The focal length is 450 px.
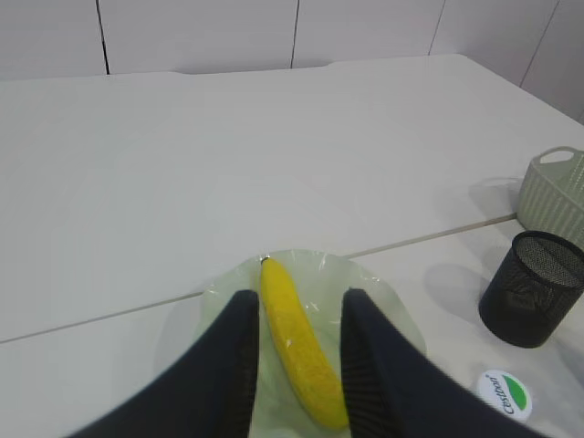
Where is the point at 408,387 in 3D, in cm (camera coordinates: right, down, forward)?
(1.9, 3.0, 7.4)

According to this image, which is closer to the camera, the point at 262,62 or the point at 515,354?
the point at 515,354

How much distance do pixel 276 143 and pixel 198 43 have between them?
12.87 inches

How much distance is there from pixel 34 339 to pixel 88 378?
0.243ft

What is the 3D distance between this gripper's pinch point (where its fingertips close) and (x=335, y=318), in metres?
0.390

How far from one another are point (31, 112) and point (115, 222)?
338 millimetres

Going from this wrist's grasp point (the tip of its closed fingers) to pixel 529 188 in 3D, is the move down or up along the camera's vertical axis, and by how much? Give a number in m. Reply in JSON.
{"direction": "up", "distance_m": 0.055}

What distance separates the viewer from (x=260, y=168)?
0.723 meters

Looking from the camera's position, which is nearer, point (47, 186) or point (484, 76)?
point (47, 186)

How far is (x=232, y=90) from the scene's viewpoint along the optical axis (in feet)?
3.048

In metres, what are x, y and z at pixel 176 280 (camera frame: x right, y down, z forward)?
(-0.137, 0.089, 0.526)

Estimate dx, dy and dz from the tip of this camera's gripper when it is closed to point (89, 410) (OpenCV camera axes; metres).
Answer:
(-0.183, 0.151, 0.282)

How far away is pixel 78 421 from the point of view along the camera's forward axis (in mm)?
394

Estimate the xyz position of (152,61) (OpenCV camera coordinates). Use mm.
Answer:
(-291, -296, 934)

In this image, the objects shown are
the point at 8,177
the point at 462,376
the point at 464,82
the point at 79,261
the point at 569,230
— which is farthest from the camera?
the point at 464,82

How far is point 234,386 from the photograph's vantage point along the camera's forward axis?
0.081 m

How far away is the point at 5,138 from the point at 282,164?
0.437 m

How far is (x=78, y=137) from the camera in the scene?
2.408 feet

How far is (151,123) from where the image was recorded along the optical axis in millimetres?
794

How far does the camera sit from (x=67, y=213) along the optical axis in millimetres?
594

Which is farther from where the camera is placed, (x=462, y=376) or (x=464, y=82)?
(x=464, y=82)

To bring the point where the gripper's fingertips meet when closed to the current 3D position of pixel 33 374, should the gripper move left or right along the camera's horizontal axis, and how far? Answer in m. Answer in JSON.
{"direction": "left", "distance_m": 0.245}

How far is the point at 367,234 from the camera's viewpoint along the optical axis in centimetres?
62.6

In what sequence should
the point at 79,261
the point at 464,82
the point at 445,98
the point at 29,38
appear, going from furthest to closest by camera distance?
the point at 464,82 → the point at 445,98 → the point at 29,38 → the point at 79,261

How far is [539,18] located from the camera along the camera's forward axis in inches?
50.76

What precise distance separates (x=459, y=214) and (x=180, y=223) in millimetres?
413

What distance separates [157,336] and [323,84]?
2.300 ft
